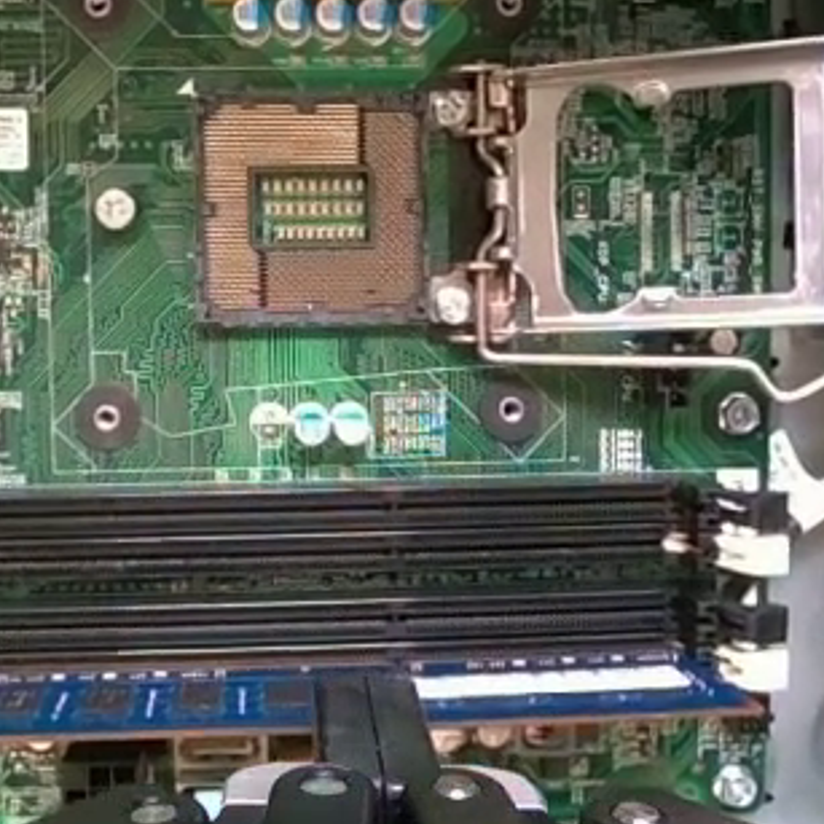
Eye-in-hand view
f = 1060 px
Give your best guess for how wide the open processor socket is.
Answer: 0.040 metres
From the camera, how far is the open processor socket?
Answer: 0.195 metres
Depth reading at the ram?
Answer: 0.181 metres
